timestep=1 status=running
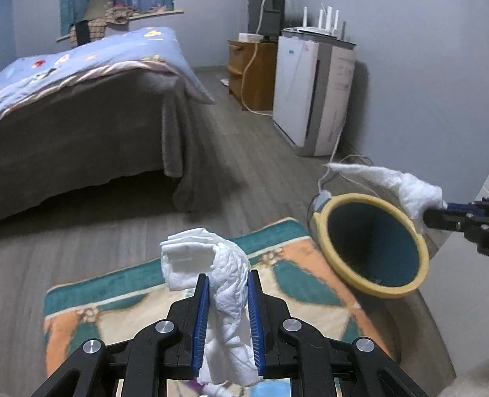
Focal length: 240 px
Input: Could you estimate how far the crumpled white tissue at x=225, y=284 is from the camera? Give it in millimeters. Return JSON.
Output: {"value_mm": 113}
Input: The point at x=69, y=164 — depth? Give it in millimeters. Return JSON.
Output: {"value_mm": 649}
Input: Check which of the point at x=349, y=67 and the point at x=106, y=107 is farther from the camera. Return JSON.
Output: {"value": "point at x=349, y=67"}
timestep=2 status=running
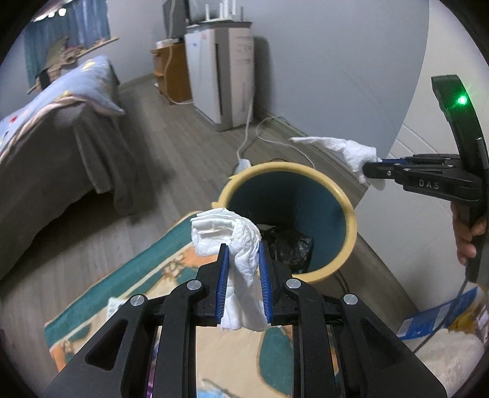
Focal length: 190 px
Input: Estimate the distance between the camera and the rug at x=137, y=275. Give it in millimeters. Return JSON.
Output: {"value_mm": 268}
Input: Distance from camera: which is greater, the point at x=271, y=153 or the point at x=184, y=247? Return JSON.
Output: {"value": "point at x=271, y=153"}
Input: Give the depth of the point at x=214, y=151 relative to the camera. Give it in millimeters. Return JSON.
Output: {"value_mm": 865}
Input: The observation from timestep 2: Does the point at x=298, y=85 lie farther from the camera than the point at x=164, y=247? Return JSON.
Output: {"value": true}
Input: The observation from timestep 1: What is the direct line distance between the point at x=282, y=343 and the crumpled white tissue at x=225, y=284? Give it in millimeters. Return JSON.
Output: {"value_mm": 50}
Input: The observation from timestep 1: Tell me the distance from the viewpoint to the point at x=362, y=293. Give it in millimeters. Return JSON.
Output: {"value_mm": 368}
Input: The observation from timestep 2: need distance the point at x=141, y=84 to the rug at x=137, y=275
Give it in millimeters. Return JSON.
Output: {"value_mm": 2749}
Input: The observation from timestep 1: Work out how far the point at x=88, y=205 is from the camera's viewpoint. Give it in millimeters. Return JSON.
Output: {"value_mm": 823}
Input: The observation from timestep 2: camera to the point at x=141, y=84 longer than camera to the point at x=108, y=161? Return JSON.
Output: {"value": true}
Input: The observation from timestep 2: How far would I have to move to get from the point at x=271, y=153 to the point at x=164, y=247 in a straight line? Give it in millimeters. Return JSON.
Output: {"value_mm": 687}
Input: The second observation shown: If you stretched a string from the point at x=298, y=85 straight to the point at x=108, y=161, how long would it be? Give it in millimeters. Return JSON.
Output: {"value_mm": 822}
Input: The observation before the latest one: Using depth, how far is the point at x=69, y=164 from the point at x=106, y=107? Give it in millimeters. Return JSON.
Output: {"value_mm": 237}
